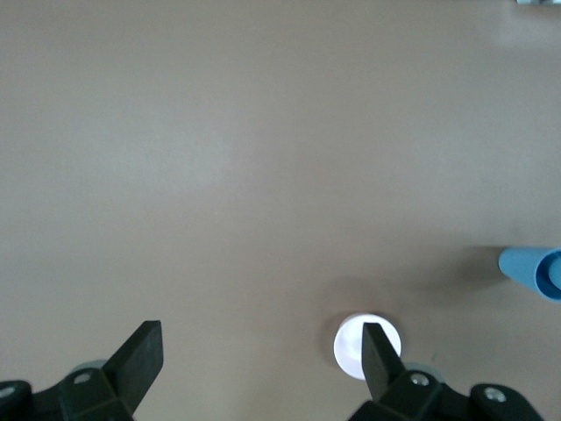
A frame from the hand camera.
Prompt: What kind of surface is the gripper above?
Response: A plain, light grey surface

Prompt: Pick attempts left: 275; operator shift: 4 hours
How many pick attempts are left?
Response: 275 attempts

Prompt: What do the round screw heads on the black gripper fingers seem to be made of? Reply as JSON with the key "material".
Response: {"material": "metal"}

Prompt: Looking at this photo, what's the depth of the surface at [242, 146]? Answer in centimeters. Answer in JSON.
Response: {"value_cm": 62.4}

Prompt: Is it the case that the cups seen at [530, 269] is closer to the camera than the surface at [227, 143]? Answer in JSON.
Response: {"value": true}

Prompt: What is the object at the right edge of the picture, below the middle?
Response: A blue cup

